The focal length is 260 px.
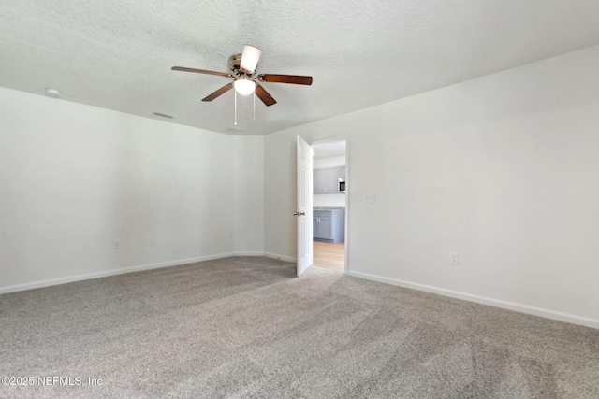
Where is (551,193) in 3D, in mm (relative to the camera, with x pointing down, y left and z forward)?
(-52, -2345, 2373)

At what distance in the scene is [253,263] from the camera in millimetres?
4453

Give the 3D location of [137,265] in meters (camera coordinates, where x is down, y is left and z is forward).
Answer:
(1.04, 2.55, 4.00)

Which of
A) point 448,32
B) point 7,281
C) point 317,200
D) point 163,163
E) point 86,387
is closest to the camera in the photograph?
point 86,387

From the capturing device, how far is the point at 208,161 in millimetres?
4816

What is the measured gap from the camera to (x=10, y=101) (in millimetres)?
3045

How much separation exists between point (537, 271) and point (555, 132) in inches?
51.9

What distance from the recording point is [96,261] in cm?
363

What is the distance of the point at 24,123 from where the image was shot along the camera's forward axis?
10.3 feet

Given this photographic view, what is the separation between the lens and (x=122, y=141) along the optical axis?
3.85m

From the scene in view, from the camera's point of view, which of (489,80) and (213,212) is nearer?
(489,80)

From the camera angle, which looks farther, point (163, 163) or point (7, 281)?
point (163, 163)

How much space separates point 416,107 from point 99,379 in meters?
3.86

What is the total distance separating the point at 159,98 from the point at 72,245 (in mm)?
2303

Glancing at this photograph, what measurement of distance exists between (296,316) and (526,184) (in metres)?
2.58

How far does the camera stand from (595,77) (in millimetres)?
2203

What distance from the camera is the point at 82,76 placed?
2.71 m

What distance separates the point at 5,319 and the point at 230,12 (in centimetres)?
330

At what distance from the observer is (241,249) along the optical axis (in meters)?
5.17

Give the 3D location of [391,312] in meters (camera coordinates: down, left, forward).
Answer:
(1.11, -0.90, 2.50)

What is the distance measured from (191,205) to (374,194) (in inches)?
125

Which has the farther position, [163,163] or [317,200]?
[317,200]

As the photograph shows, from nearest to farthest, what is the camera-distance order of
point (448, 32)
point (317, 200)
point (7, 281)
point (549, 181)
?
point (448, 32) < point (549, 181) < point (7, 281) < point (317, 200)
